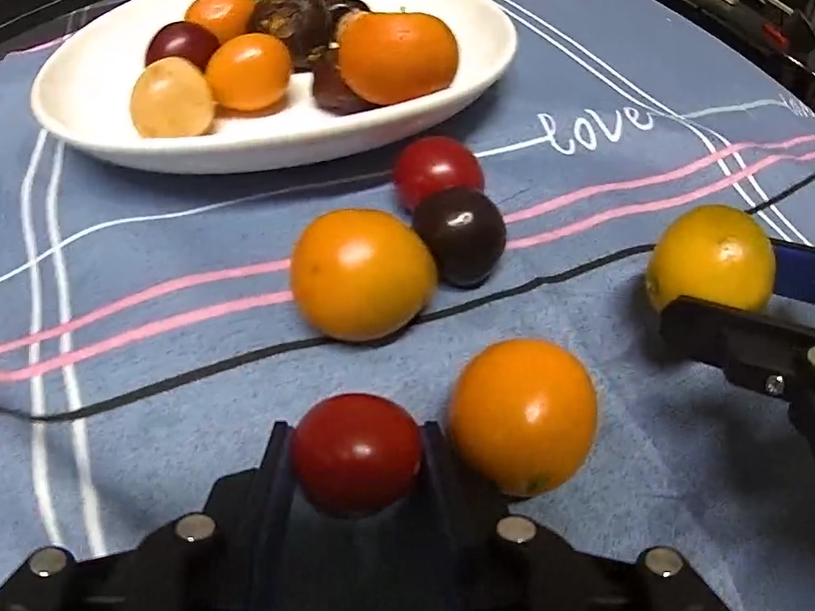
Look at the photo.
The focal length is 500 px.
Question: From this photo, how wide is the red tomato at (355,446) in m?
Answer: 0.028

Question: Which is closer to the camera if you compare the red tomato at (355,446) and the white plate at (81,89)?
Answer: red tomato

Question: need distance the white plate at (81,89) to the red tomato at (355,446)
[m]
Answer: 0.240

